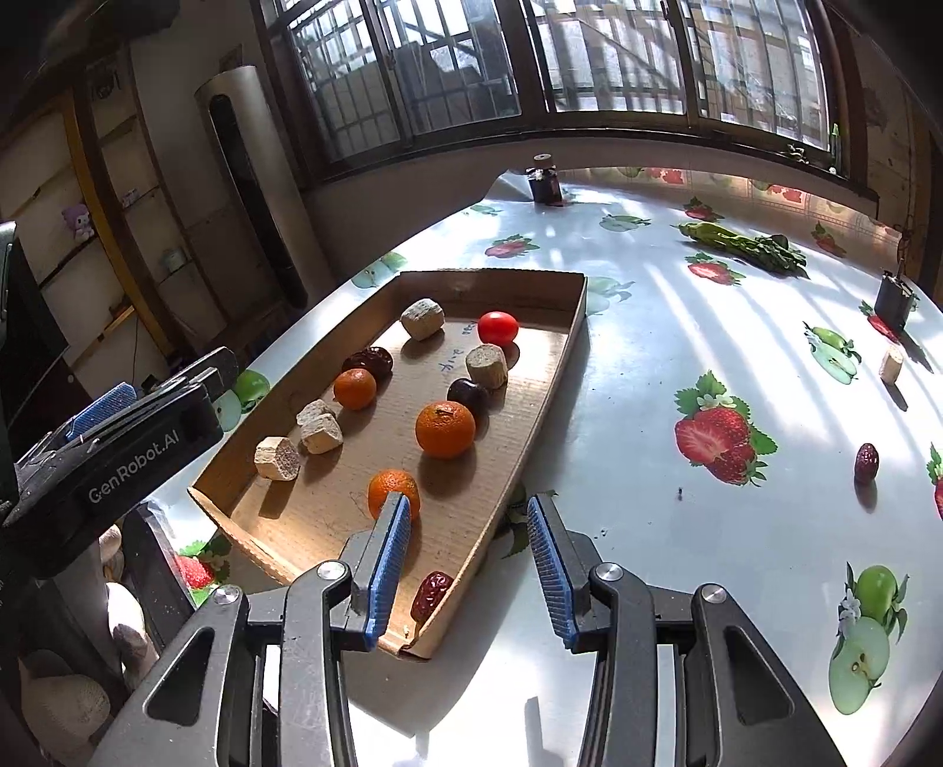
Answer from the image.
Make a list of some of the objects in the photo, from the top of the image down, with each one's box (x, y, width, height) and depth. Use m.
cardboard box: [190, 269, 396, 389], 0.307 m
red cherry tomato: [477, 311, 42, 36], 0.275 m
dark purple grape: [447, 378, 43, 43], 0.231 m
orange tangerine: [368, 469, 52, 52], 0.182 m

